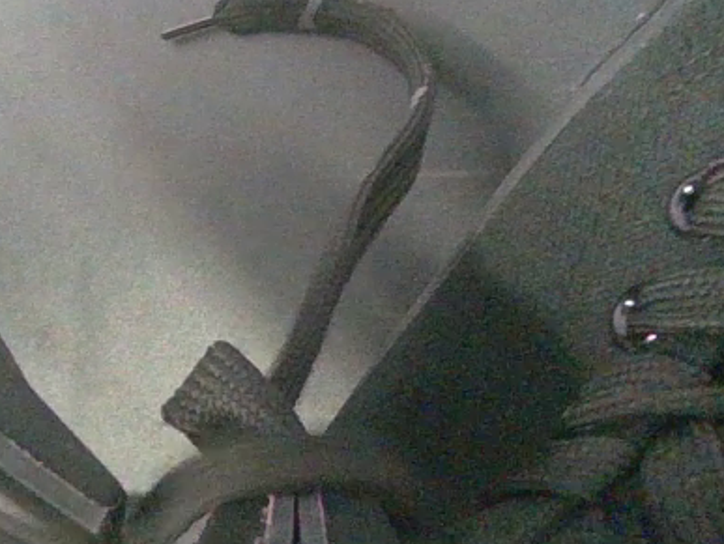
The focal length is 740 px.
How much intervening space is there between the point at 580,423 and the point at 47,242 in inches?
6.77

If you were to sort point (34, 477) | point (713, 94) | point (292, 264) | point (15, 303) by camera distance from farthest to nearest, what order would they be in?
point (15, 303)
point (292, 264)
point (713, 94)
point (34, 477)

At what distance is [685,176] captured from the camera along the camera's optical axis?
99 mm

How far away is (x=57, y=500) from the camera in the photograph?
0.08 meters

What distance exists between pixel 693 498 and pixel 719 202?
35 mm

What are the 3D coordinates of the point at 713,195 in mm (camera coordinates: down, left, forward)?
(-9, -42, 93)

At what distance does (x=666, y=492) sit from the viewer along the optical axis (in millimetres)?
80

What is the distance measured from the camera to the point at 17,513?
3.23 inches

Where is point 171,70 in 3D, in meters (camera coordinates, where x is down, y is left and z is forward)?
(-0.055, 0.052, 0.194)

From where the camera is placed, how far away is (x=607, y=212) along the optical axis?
10.6 cm

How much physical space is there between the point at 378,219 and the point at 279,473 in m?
0.09

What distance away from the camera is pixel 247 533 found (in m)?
0.07

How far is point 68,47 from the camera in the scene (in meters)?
0.21

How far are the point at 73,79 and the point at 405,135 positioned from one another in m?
0.12

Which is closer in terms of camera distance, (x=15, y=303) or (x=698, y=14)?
(x=698, y=14)

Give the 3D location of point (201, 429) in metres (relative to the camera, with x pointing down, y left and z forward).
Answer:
(0.020, 0.020, 0.091)

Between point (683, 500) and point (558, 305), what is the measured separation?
0.108 ft

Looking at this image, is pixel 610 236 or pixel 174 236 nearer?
pixel 610 236

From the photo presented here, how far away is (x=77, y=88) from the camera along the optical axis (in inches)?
8.31

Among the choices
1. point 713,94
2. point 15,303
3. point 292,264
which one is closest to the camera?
point 713,94

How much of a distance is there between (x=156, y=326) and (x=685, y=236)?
131 millimetres

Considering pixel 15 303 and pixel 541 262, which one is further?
pixel 15 303

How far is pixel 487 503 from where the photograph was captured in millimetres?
88
